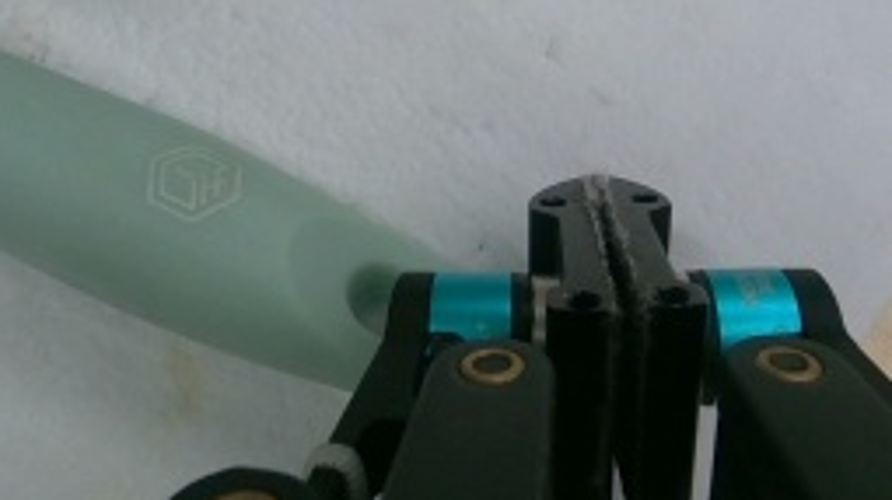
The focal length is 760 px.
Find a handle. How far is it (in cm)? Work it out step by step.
Position in the image: (54, 218)
Opposite edges: (35, 264), (111, 94)
Apparent size = √((111 − 35)² + (264 − 94)²) = 186 px
Physical size ≈ 2.7 cm
Depth = focal length × physical size / apparent size = 760 × 2.7 / 186 = 11.0 cm
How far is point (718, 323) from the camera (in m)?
0.081
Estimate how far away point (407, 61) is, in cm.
12.3
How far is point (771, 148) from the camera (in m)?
0.121
